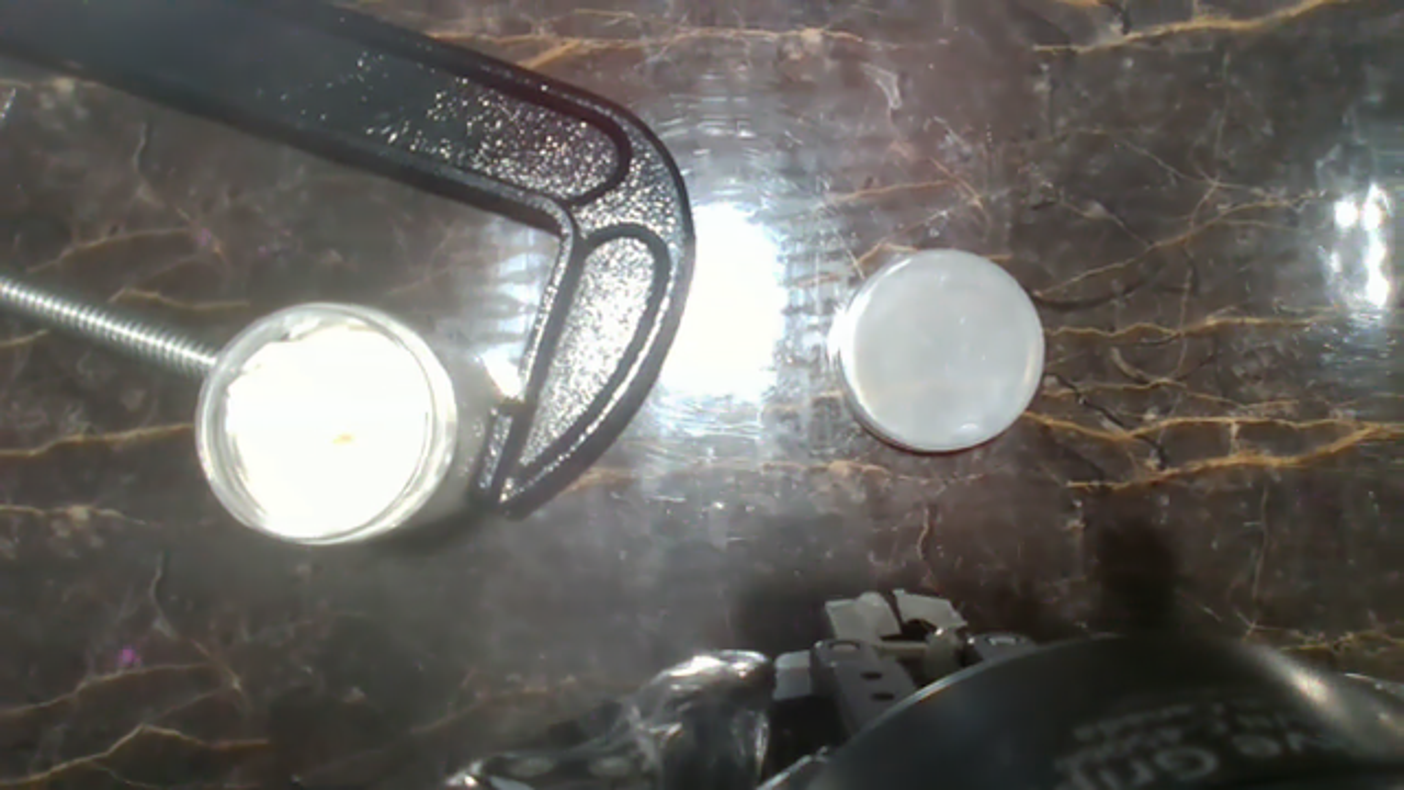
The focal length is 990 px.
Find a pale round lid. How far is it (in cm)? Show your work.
Location: (937, 330)
Edges: (845, 379), (1038, 321)
Size in pixels = sqrt((1038 - 845)^2 + (379 - 321)^2) = 202 px
True size: about 6.3 cm
Distance = focal length * true size / size in pixels = 990 * 6.3 / 202 = 30.9 cm
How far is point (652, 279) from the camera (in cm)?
31.7
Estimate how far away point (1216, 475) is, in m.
0.327
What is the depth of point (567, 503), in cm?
33.0
